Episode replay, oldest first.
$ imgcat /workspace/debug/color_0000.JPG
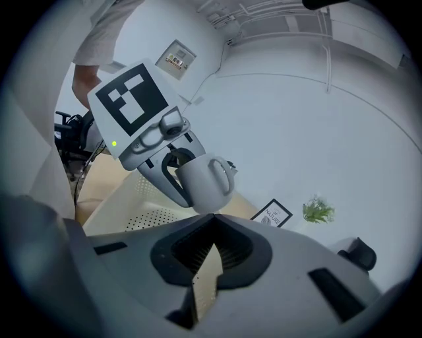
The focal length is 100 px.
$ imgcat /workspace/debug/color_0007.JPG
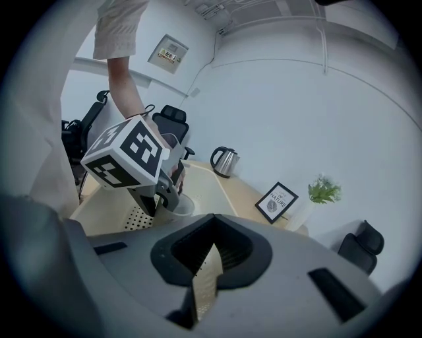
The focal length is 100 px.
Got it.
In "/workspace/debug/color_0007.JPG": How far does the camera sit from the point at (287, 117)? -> 0.696 metres.
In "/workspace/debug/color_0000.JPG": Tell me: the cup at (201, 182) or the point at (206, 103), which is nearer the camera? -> The cup at (201, 182).
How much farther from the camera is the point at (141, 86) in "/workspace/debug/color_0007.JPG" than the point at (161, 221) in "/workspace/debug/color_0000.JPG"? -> 0.822 metres.
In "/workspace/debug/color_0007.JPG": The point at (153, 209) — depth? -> 0.186 metres.
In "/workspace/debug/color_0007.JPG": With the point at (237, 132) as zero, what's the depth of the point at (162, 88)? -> 0.282 metres.
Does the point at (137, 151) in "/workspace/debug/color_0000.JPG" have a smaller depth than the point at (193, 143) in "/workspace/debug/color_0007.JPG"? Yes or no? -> Yes.
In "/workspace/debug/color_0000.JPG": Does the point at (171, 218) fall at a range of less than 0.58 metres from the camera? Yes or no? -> Yes.
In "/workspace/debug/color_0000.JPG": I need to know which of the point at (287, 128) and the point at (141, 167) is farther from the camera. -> The point at (287, 128).
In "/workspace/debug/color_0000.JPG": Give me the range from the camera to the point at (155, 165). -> 0.119 metres.
